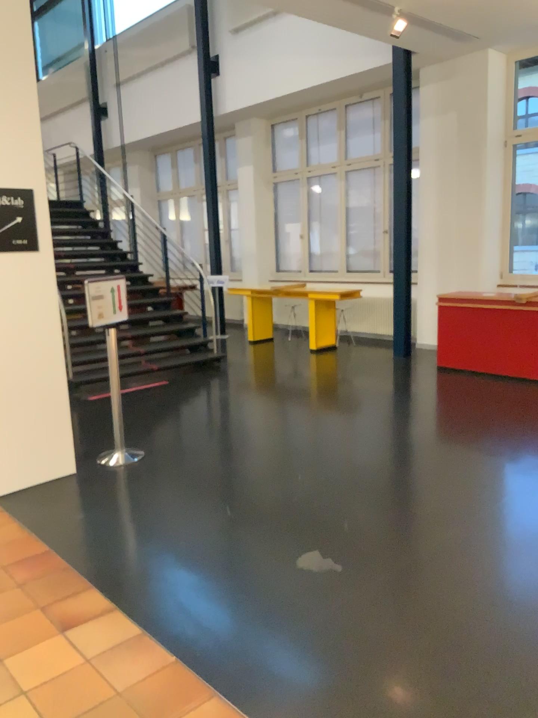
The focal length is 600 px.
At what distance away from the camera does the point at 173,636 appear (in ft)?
7.96

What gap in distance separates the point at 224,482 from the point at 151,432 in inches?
47.6

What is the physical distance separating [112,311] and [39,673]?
2.68 metres

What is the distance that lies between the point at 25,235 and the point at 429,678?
3.38m

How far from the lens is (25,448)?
4047 millimetres

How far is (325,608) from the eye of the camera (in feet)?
8.44

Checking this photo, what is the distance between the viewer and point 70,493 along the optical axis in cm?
389

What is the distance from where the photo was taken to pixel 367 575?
2.82m

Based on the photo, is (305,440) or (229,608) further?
(305,440)

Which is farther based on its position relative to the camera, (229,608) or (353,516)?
(353,516)

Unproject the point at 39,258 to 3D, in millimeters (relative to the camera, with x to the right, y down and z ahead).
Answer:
(-1502, -611, 3949)

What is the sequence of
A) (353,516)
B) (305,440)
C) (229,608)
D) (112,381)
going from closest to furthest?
(229,608) < (353,516) < (112,381) < (305,440)

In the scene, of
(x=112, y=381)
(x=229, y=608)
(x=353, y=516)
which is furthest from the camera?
(x=112, y=381)

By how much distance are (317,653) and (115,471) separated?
7.56 feet

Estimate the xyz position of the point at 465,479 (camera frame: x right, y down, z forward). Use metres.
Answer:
(1.27, 0.82, 3.86)

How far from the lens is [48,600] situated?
2715 mm

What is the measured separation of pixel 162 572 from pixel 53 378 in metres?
1.77

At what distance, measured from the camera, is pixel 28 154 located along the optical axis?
3.85 meters

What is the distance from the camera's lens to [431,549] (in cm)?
302

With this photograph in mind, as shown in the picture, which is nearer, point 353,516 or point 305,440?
point 353,516

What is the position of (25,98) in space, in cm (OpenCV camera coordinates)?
(-155, -162, 385)

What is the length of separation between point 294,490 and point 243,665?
161cm

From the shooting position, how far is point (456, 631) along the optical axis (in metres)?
2.39
